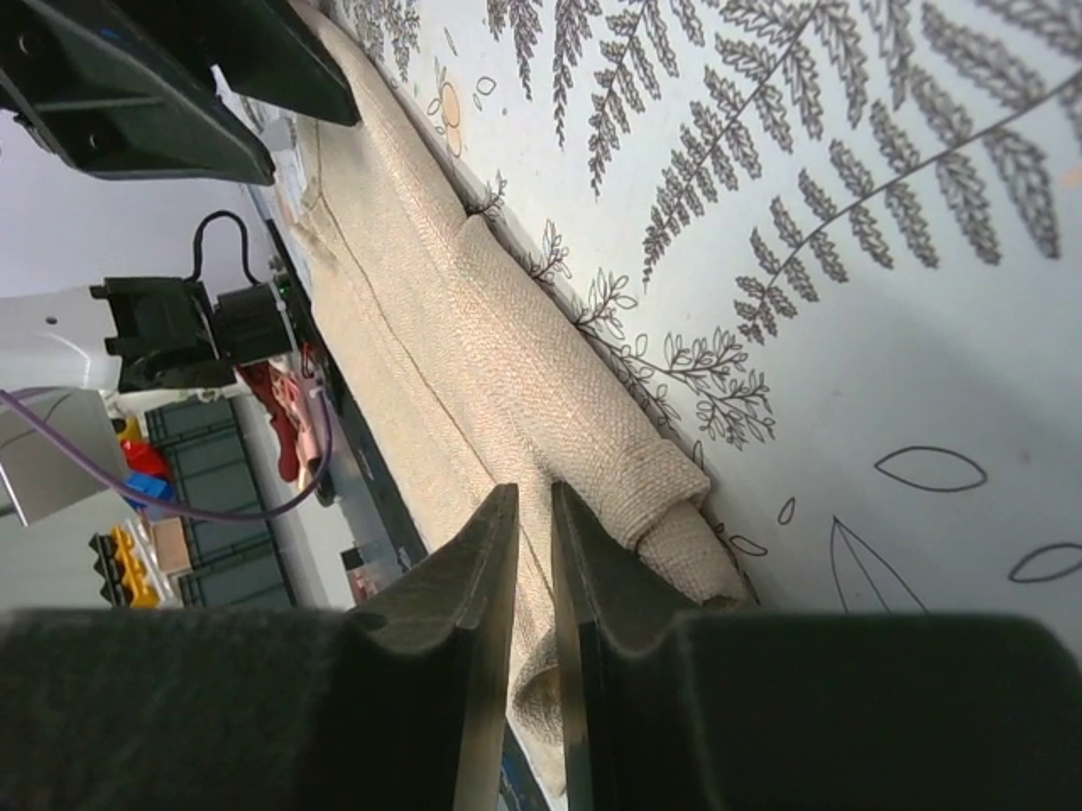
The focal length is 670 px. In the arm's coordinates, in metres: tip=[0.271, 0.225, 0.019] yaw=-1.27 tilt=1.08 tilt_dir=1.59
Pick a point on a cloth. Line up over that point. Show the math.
Cloth: pixel (415, 321)
Spot straight below the gripper: (535, 498)
Error right in the image ≈ -0.091 m
Error up in the image ≈ 0.001 m
Image right, in the arm's axes = (cos(yaw), sin(yaw)) = (cos(-1.27), sin(-1.27)) = (0.296, -0.955)
Image up, in the arm's axes = (-sin(yaw), cos(yaw)) = (0.955, 0.296)
Move = error right × image right + error up × image up = -0.091 × (0.296, -0.955) + 0.001 × (0.955, 0.296) = (-0.026, 0.087) m
Goal = tip + move = (0.271, 0.225) + (-0.026, 0.087) = (0.245, 0.312) m
Distance to move = √((-0.026)² + 0.087²) = 0.091 m
Lined up before the move (within 0.02 m)? 0.091 ≥ 0.02, so no
